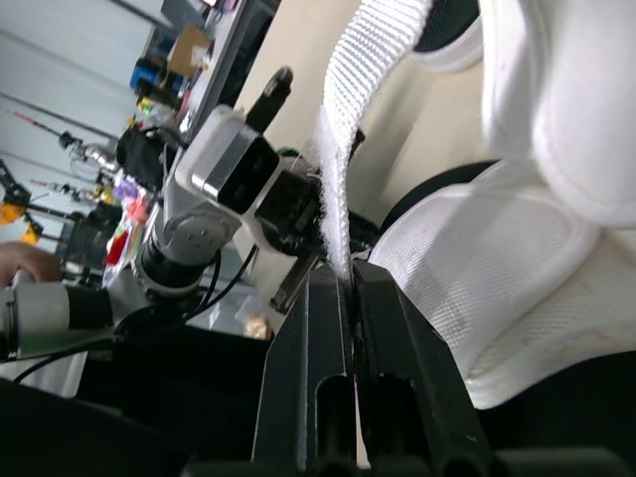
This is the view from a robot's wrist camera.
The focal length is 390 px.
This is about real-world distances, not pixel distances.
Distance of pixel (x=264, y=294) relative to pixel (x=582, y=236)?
About 28.8 cm
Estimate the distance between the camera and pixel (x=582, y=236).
About 12.3 cm
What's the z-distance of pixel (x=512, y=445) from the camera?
About 14.6 cm
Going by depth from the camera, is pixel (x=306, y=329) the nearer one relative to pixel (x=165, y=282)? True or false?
True
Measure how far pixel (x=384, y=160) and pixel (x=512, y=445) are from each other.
About 19.6 cm
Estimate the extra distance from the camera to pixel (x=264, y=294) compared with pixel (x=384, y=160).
About 8.7 cm
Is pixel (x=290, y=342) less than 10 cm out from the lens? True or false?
True
